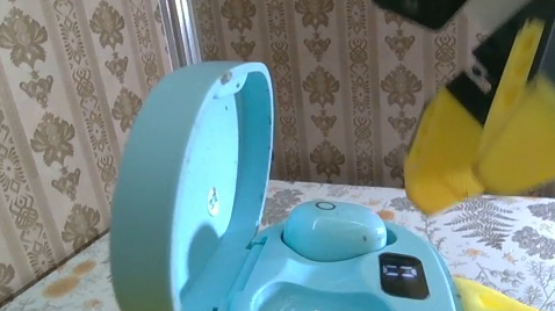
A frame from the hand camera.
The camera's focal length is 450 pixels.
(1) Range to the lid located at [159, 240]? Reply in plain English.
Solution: The camera sees the lid located at [159, 240] at a depth of 52 mm.
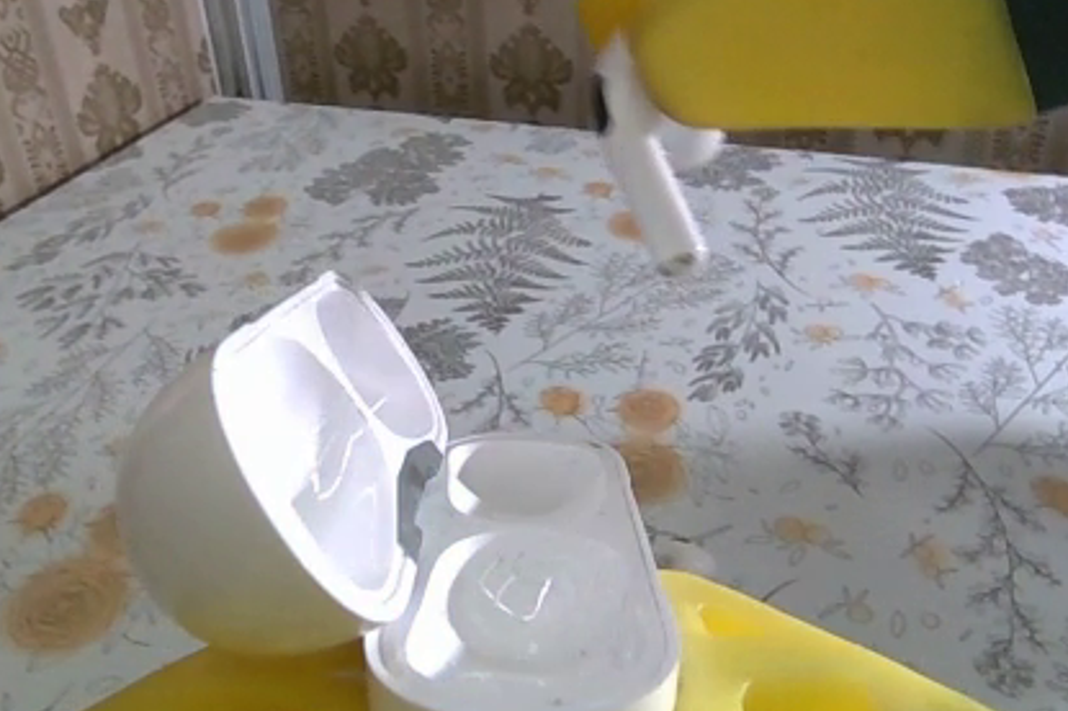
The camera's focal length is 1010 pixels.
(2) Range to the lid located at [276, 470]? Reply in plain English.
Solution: The camera sees the lid located at [276, 470] at a depth of 63 mm.
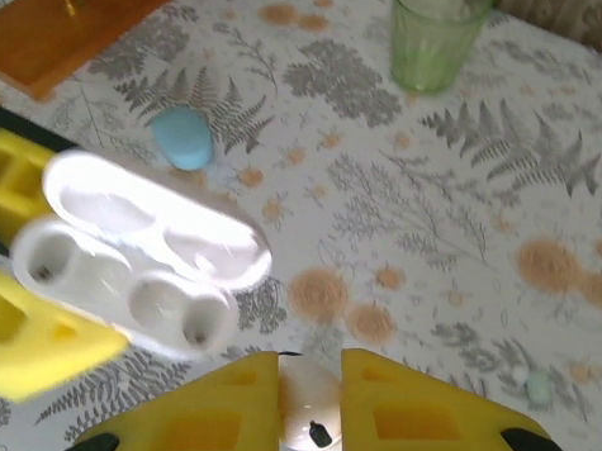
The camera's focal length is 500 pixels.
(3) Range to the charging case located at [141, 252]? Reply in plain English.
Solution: The camera sees the charging case located at [141, 252] at a depth of 130 mm.
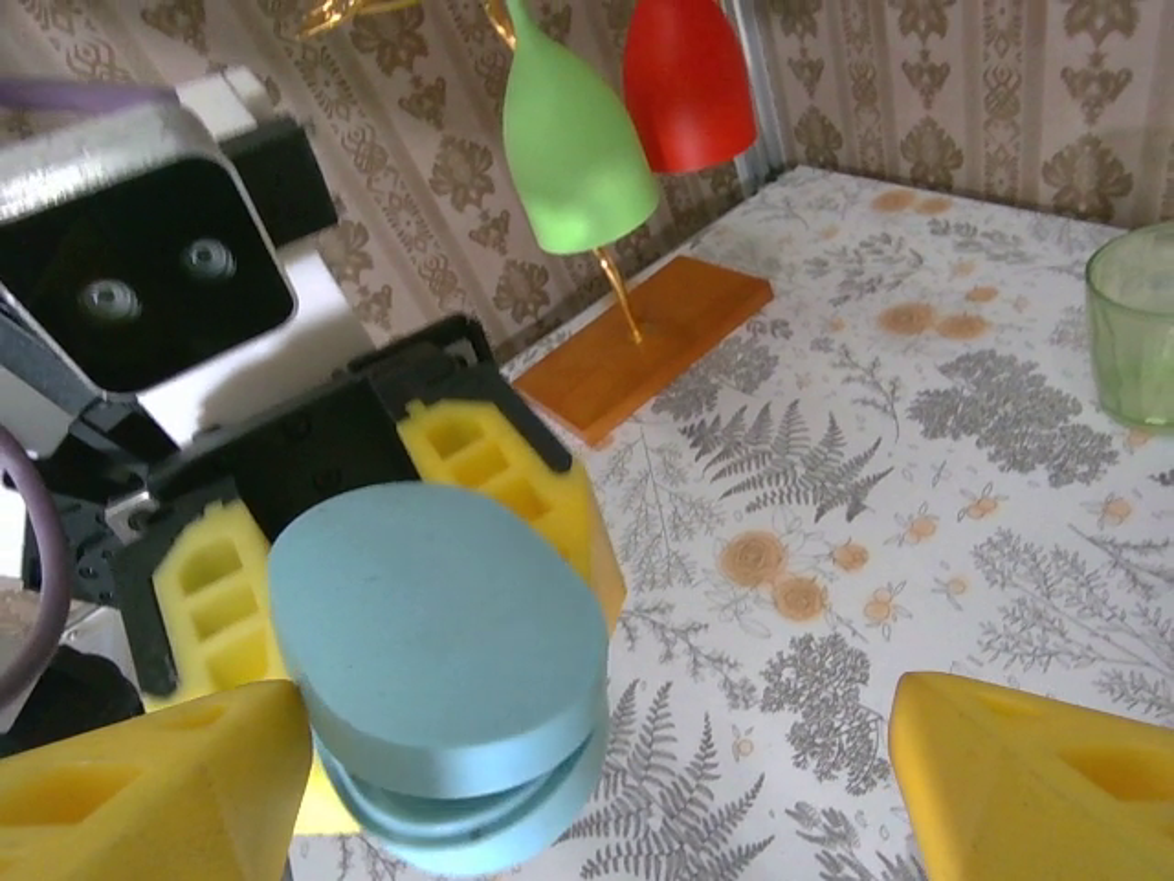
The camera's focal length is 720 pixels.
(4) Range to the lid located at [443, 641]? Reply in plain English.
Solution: The camera sees the lid located at [443, 641] at a depth of 95 mm.
